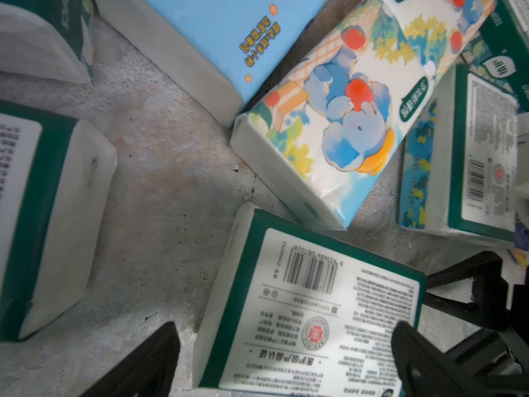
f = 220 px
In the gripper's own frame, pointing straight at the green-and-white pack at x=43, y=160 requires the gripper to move up.
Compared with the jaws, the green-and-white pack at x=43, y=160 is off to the left.
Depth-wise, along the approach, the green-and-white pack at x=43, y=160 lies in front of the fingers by 25 millimeters.
